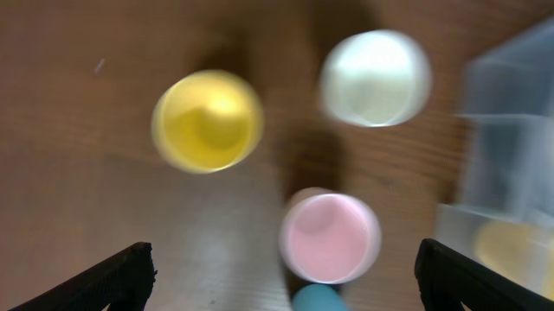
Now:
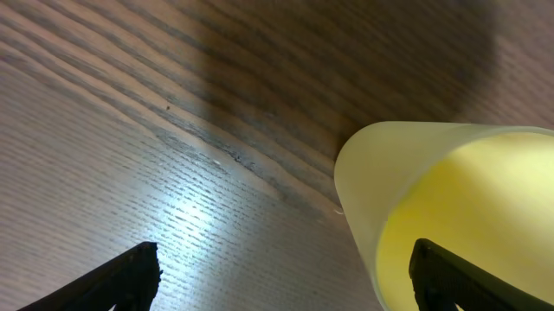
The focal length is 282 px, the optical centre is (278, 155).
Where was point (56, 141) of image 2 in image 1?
[54, 175]
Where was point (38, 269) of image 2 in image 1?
[66, 251]
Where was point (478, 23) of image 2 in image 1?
[237, 33]
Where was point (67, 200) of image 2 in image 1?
[69, 206]
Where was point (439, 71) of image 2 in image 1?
[230, 63]
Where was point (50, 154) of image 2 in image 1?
[53, 183]
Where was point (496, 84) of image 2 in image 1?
[265, 56]
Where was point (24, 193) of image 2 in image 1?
[47, 210]
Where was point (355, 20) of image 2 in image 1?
[174, 59]
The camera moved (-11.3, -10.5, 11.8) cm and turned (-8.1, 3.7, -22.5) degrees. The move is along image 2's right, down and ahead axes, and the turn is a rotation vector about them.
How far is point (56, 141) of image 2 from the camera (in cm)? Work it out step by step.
In image 1: (54, 175)
Lens distortion: small
Corrected for the turn = (54, 175) rotated by (8.1, -3.7, 22.5) degrees = (36, 38)
Parallax in y = 38 - 141 = -103 px
Pixels from centre = 38 - 155 = -117 px
Depth = (focal length × move down - pixels from centre × move ahead) / parallax = (282 × (-10.5) - (-117) × 11.8) / (-103) = (-2961 - (-1380.6)) / (-103) = -1580.4 / (-103) = 15.3 cm
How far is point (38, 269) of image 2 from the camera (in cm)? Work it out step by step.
In image 1: (66, 251)
Lens distortion: small
Corrected for the turn = (66, 251) rotated by (8.1, -3.7, 22.5) degrees = (26, 119)
Parallax in y = 119 - 269 = -150 px
Pixels from centre = 119 - 155 = -36 px
Depth = (focal length × move down - pixels from centre × move ahead) / parallax = (282 × (-10.5) - (-36) × 11.8) / (-150) = (-2961 - (-424.8)) / (-150) = -2536.2 / (-150) = 16.9 cm
